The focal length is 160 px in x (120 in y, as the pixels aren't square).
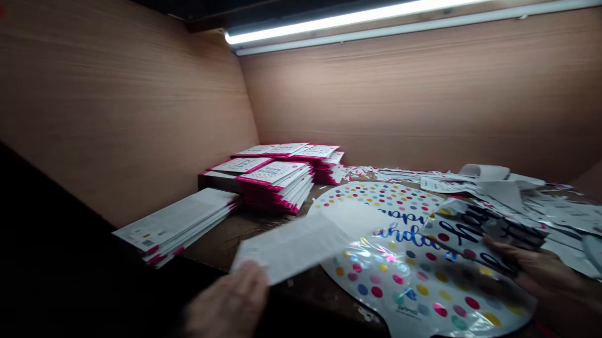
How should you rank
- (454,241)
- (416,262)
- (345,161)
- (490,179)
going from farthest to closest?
(345,161), (490,179), (416,262), (454,241)

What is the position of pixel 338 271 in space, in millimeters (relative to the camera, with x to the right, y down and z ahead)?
(68, 250, 283)

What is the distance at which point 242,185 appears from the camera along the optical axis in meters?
0.457

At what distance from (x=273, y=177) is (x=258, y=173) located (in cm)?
6.5

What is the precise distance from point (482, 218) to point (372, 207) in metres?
0.220

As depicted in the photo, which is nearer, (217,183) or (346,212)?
(346,212)

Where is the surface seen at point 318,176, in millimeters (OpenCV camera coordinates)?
(65, 35, 563)

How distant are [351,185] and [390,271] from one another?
12.89 inches

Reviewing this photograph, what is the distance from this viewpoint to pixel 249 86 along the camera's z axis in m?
0.648

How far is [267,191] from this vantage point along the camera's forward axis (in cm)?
41.0

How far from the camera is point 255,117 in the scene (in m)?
0.713

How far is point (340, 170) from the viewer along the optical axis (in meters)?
0.674

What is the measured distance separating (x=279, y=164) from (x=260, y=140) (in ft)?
1.159

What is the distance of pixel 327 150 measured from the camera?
586mm

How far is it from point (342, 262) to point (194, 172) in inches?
21.46

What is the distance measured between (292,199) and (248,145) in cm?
45.8

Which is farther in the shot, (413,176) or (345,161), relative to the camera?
(345,161)

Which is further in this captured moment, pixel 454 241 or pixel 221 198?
pixel 221 198

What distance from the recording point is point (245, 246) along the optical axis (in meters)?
0.264

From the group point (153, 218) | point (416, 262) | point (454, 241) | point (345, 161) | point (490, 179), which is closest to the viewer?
point (454, 241)

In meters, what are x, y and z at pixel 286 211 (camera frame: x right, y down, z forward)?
(-0.039, 0.152, 0.422)

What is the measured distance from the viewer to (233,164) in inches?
21.91

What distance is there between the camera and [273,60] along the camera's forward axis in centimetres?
57.2
